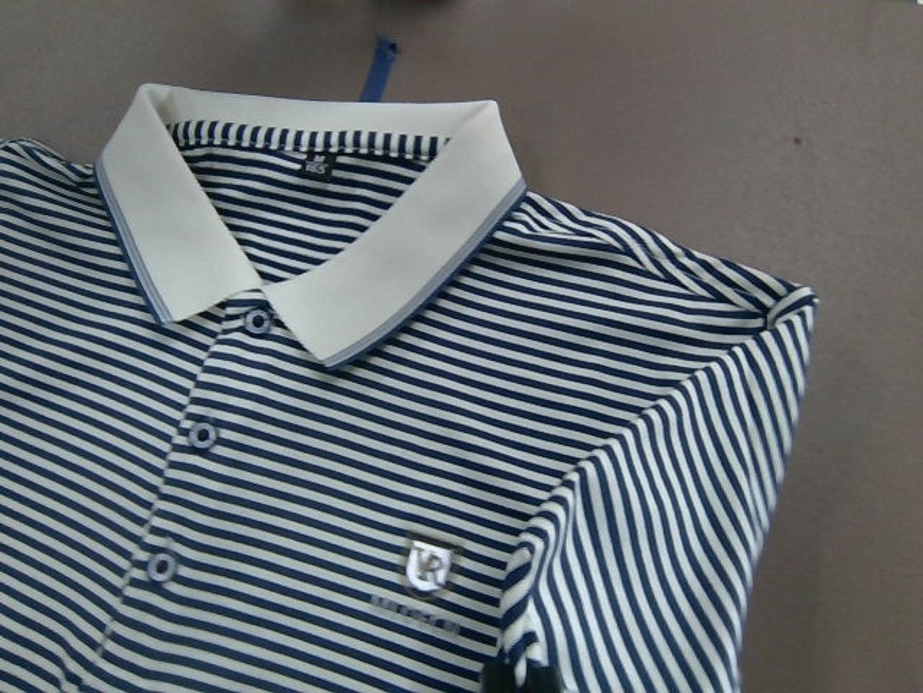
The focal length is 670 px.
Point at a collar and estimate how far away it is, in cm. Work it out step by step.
Position in the image: (341, 306)
Opposite edges: (113, 220), (484, 238)
Size in pixels = √((484 − 113)² + (238 − 220)²) = 371 px
True size ≈ 16.1 cm
Depth = focal length × true size / size in pixels = 670 × 16.1 / 371 = 29.1 cm
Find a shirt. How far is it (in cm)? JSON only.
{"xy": [367, 415], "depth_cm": 25.7}
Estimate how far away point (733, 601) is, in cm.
19.3
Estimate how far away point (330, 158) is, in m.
0.288
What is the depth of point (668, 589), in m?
0.195
